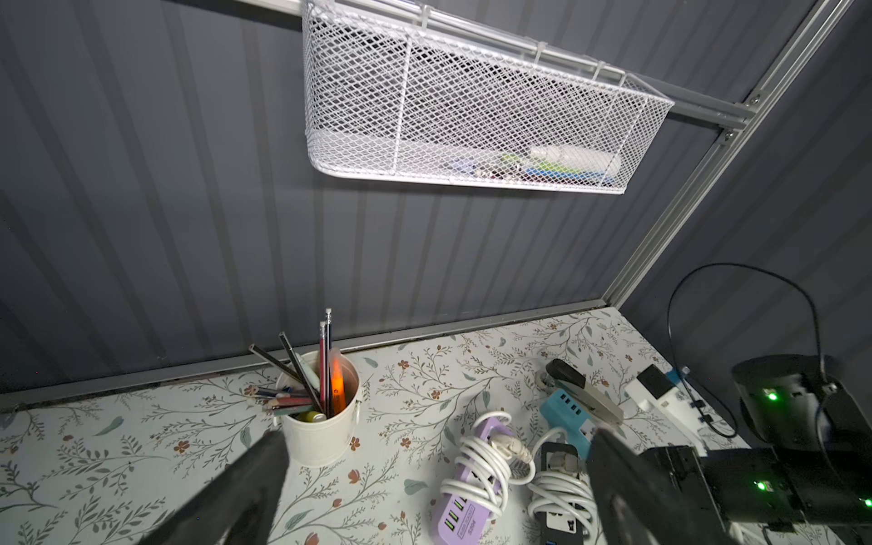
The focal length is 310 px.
> If the arm was aimed at the purple power strip located at (458,515) but stopped at the pen cup located at (319,441), on which side of its target did it miss, right or left?
left
> If the image is rotated 180 degrees, which side of the pen cup located at (319,441) does the purple power strip located at (458,515) end up on: right or left?
left
